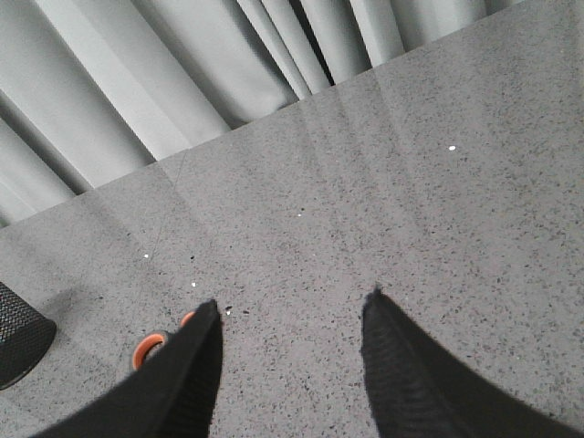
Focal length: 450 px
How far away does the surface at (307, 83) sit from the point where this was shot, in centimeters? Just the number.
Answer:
65.3
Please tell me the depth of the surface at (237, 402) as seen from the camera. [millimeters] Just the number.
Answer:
307
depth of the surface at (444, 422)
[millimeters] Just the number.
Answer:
62
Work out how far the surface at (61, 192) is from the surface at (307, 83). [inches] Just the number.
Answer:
17.0
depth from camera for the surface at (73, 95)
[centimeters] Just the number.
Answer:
64.1
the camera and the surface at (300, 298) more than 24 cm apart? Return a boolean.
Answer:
True
